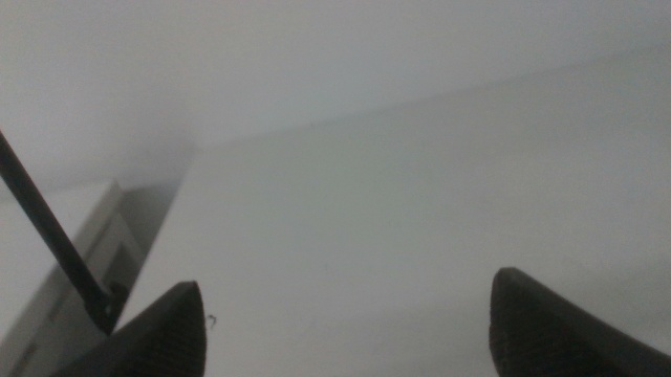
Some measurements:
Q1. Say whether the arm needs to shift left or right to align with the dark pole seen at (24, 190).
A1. left

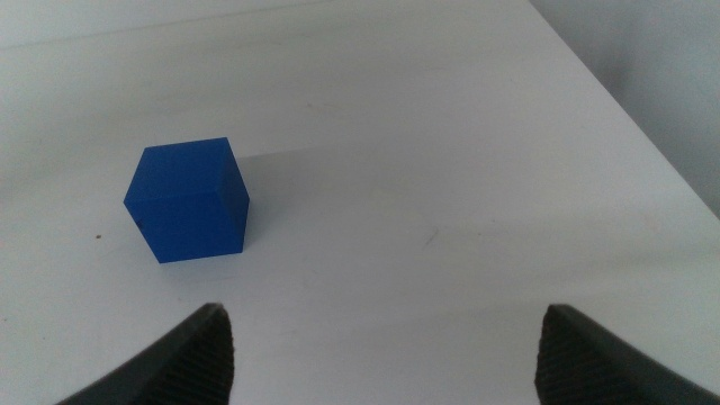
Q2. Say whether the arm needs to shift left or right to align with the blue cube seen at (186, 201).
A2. left

